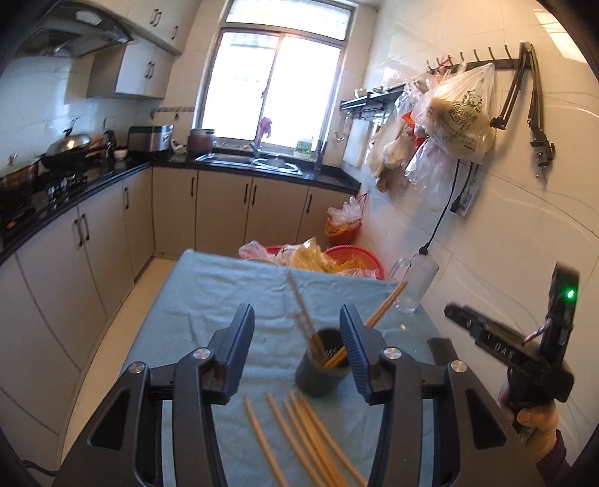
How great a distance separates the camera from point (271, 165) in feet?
5.157

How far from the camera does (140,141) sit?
3.735 feet

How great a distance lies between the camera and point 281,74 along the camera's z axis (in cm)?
156.8

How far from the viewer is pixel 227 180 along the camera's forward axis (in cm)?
138.1

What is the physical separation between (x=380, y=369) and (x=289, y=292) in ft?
1.587

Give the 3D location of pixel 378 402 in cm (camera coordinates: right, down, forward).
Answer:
(3.0, 5.7, 6.9)

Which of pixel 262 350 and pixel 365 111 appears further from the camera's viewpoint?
pixel 365 111

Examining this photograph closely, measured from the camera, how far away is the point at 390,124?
1001 millimetres

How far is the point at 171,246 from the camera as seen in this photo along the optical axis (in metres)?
1.581

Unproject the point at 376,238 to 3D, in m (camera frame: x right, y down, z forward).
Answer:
(0.424, -0.059, 1.188)

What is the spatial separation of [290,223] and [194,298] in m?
1.169

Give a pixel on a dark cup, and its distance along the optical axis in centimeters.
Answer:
(318, 368), 28.7 centimeters

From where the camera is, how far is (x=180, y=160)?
4.398 ft

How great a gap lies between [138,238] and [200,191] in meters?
0.534

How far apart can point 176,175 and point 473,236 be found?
63.24 inches

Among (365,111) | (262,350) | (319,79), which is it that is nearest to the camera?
(262,350)

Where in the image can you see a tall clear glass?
(414, 285)

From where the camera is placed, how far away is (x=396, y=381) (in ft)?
0.218

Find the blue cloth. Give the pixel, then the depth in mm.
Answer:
(209, 292), 482 mm

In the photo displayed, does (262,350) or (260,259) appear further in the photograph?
(260,259)
